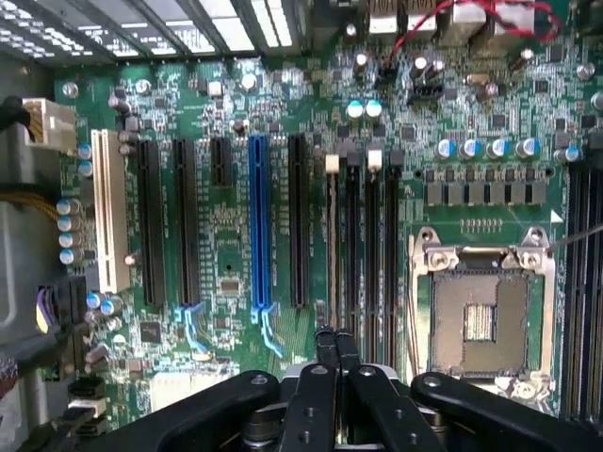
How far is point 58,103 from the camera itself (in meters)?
0.204

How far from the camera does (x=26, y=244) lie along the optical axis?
0.629 feet

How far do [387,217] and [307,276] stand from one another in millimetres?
53

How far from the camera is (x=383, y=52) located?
190 millimetres

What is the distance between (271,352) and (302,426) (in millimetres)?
134

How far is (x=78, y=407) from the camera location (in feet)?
0.684

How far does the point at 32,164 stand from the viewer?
0.645ft

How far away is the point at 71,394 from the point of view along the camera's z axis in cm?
20.9

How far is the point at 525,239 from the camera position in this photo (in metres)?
0.192

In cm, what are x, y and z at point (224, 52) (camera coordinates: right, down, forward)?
(-3.9, -9.2, 19.1)

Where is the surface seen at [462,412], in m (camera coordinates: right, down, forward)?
(0.040, 0.045, 0.091)

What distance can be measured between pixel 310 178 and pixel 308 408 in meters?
0.132

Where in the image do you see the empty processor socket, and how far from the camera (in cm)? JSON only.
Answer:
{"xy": [480, 315], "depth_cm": 19.6}

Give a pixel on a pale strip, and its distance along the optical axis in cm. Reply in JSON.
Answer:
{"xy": [332, 245], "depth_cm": 19.6}

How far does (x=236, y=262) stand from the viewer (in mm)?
205

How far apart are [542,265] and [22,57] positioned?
28.9 centimetres
